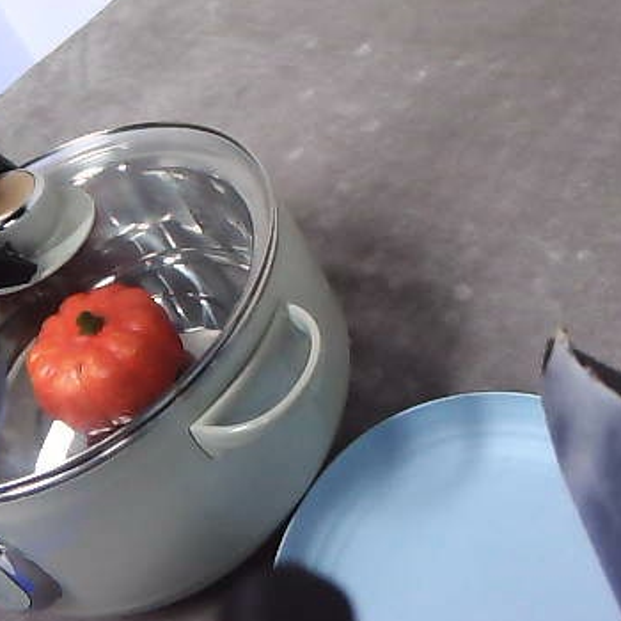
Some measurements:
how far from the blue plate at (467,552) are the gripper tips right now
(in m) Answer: The fingertips are 0.080 meters from the blue plate at (467,552).
